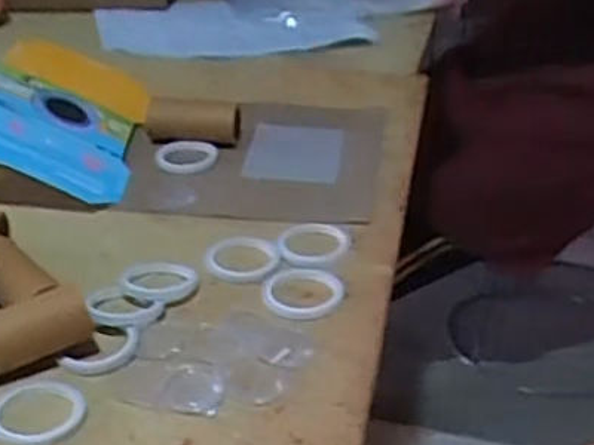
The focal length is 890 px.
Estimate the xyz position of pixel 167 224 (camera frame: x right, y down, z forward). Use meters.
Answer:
(-0.090, 0.001, 0.614)

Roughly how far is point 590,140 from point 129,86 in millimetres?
822

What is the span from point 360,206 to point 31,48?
0.34m

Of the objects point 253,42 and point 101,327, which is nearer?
point 101,327

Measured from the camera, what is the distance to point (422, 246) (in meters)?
1.36

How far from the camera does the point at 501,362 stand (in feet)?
5.66

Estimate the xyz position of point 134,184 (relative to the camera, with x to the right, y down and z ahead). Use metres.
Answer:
(-0.119, -0.028, 0.649)

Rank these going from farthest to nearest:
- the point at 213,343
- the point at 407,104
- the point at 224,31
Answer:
the point at 224,31, the point at 407,104, the point at 213,343

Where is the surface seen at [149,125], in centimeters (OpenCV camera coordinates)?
(-12.3, -8.1, 74.2)

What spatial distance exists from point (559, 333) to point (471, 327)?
0.547 ft

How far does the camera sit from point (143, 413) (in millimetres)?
438

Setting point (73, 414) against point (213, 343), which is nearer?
point (73, 414)

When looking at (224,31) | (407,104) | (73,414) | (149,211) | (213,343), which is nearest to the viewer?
(73,414)

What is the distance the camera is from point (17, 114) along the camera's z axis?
0.65 m

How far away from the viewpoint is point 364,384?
0.46 metres

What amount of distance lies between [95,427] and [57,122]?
0.31 metres

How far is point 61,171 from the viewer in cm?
62.3

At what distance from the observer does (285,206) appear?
24.32 inches

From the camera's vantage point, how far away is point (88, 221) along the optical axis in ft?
2.01

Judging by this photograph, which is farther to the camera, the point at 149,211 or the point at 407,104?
the point at 407,104

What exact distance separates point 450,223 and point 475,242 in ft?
0.28

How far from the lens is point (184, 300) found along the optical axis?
0.53m

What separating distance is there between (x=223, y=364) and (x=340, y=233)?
0.15m
